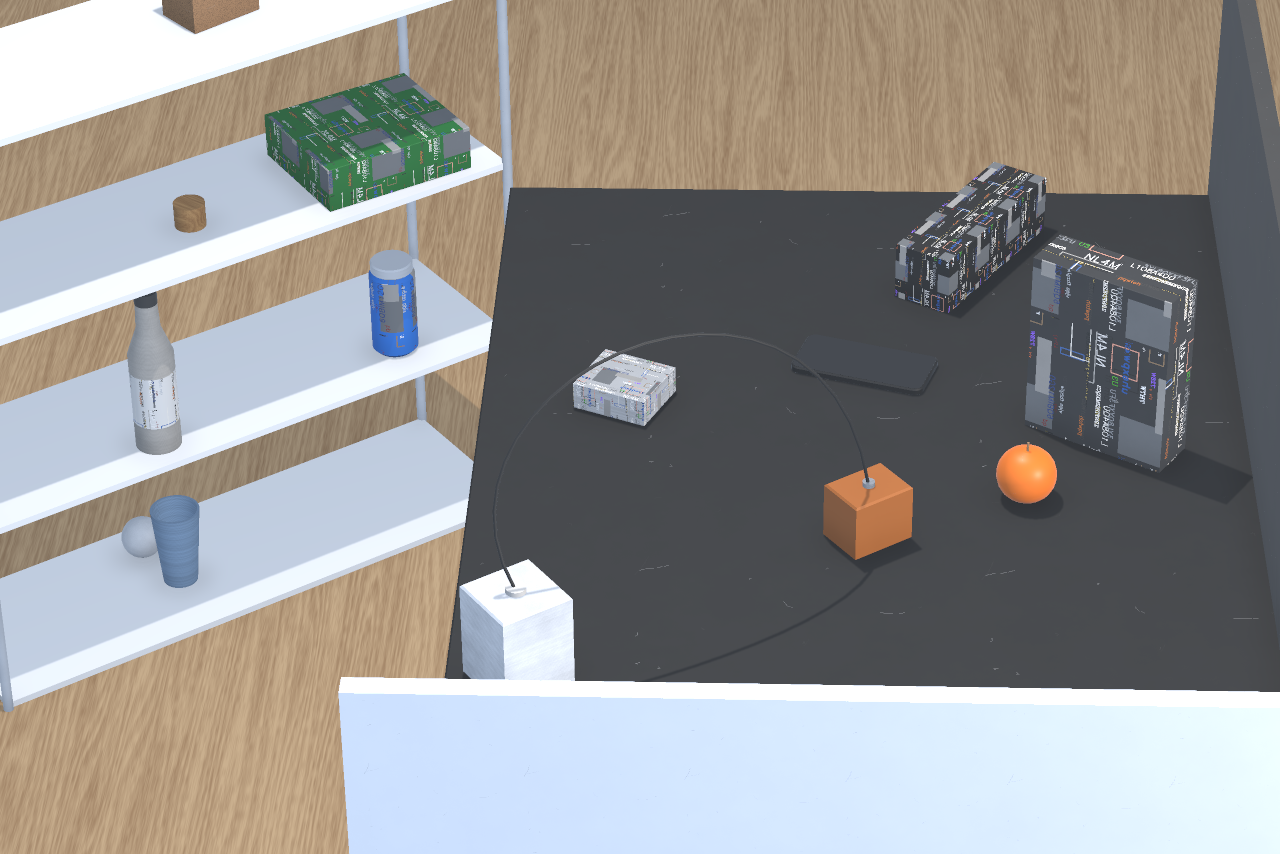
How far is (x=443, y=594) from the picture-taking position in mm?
5301

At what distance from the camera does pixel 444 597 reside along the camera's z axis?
529.5 cm

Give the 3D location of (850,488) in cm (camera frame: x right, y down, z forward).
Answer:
(21.1, 6.2, 395.0)

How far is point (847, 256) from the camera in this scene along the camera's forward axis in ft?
14.578

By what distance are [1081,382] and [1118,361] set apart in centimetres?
5.8

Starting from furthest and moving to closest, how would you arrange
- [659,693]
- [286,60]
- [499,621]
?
[286,60] → [499,621] → [659,693]

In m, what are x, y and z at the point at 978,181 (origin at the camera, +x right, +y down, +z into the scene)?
(0.382, -0.277, 4.443)

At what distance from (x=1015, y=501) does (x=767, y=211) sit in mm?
641

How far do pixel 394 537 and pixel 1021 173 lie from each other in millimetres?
1291

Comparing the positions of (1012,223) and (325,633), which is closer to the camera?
(1012,223)

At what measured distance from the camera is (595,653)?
3833 mm

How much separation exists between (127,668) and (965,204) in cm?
141.1

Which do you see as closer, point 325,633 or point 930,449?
point 930,449

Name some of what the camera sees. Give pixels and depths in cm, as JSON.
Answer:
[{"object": "box", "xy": [625, 388], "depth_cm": 416.6}]

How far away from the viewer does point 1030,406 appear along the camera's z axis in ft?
13.578

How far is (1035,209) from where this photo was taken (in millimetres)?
4450

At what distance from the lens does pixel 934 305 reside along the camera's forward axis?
434.3 cm

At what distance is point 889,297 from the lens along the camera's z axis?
4.370m
